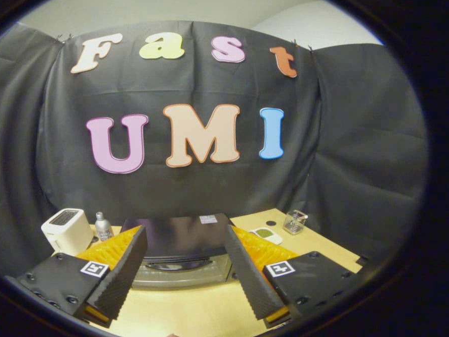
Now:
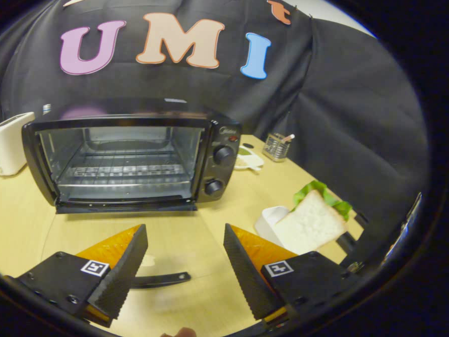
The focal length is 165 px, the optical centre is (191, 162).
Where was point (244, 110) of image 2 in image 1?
[266, 191]
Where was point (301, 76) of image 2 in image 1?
[315, 135]
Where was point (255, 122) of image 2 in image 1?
[278, 197]
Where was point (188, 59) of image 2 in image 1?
[212, 156]
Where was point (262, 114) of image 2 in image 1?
[283, 188]
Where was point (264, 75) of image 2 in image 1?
[281, 152]
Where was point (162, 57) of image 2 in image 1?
[189, 159]
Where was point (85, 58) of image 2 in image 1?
[118, 156]
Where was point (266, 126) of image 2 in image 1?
[288, 196]
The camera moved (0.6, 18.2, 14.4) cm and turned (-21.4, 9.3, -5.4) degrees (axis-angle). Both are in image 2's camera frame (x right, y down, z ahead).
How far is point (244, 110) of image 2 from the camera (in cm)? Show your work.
Match in image 1: (266, 191)
Lens distortion: too large to triangulate
Depth ~ 78.6 cm
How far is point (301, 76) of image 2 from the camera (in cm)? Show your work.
Match in image 1: (315, 135)
Lens distortion: too large to triangulate
Depth ~ 73.3 cm
